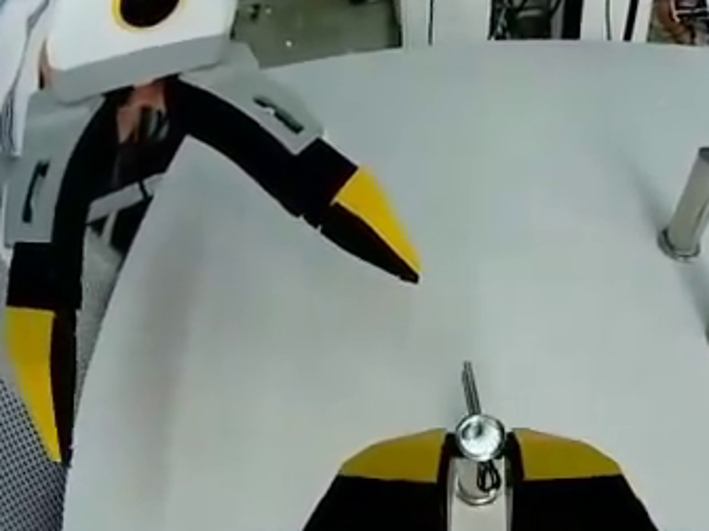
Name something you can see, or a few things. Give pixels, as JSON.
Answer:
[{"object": "cotter pin", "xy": [471, 411]}]

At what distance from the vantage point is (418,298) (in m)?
0.217

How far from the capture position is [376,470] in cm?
9.2

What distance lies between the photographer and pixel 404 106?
347mm

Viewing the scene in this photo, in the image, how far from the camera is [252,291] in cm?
23.9

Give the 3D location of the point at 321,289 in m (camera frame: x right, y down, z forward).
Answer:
(-0.017, 0.013, 0.232)

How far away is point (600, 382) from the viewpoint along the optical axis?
167 millimetres

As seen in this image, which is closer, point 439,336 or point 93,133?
point 93,133

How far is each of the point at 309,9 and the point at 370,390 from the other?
3.586 metres

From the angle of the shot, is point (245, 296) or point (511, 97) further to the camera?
point (511, 97)

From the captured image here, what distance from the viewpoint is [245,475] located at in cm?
17.1

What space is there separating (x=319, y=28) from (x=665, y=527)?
10.245 ft

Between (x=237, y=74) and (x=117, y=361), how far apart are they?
6.44 inches

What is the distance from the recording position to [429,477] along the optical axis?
0.288ft

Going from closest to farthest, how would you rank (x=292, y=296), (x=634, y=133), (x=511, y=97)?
1. (x=292, y=296)
2. (x=634, y=133)
3. (x=511, y=97)

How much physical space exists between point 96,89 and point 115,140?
2.9 centimetres

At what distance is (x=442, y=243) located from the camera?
238mm

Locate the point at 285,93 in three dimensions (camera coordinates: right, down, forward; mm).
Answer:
(-33, -74, 185)
